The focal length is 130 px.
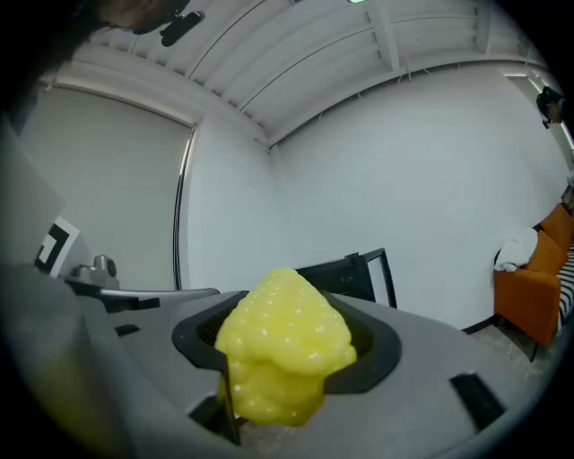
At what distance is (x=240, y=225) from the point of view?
3.381ft

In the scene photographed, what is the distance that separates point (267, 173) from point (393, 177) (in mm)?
1351

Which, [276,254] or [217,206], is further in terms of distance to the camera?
[276,254]

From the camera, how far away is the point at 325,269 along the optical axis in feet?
1.958

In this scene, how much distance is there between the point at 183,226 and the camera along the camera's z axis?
739 mm

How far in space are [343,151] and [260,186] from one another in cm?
94.5

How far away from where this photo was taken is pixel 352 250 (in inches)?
44.32

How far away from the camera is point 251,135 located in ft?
5.167

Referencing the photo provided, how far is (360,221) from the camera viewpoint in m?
1.108

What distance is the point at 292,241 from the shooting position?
1488 millimetres

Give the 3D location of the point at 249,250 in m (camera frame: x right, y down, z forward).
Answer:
(-0.300, 0.183, 1.026)

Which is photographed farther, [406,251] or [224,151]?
[224,151]

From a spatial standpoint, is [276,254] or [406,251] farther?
[276,254]

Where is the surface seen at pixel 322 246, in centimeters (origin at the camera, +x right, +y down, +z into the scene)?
(33.3, 19.4, 129.3)

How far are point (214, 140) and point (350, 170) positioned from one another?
52.12 inches

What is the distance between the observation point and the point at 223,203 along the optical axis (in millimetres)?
963

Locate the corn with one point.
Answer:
[282,354]

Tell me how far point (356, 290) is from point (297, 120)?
6.101 ft
